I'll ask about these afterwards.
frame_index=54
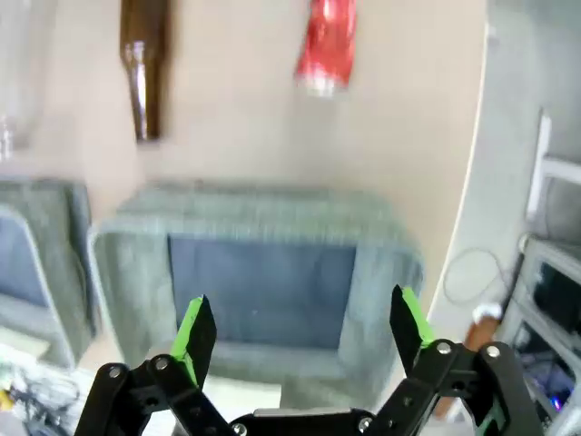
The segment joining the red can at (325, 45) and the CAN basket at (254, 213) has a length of 6.3 inches.
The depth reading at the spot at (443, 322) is 54.5 inches.
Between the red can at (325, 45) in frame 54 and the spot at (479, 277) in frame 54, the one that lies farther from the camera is the spot at (479, 277) in frame 54.
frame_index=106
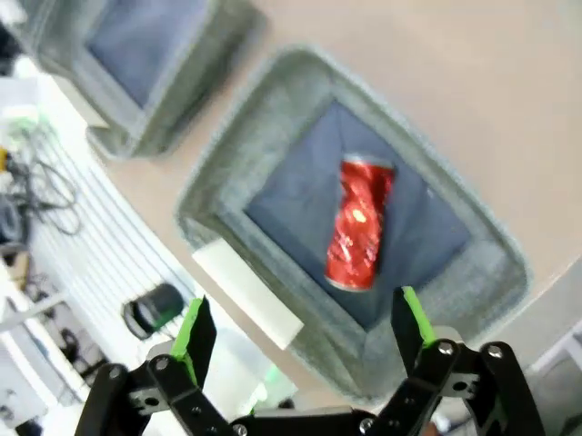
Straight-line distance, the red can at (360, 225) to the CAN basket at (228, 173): 6.0 inches.
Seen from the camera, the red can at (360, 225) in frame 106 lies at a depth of 12.3 inches.
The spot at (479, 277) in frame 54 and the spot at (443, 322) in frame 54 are 10.5 inches apart.
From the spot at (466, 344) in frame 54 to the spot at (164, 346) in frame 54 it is 59.5 inches.
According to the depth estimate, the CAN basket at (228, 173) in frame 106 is 13.9 inches from the camera.
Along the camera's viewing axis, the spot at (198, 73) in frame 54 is 12.0 inches out.
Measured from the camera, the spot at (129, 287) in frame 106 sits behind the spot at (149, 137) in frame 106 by 13.1 inches.
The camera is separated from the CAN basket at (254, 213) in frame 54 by 10.6 inches.
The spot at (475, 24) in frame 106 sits 10.8 inches from the camera.
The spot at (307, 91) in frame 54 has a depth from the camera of 12.3 inches.
